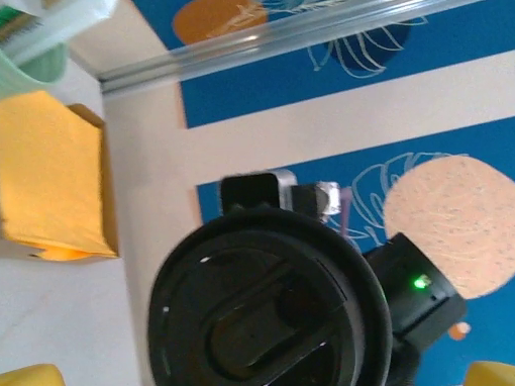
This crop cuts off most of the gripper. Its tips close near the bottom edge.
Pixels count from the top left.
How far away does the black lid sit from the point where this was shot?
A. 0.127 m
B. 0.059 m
A
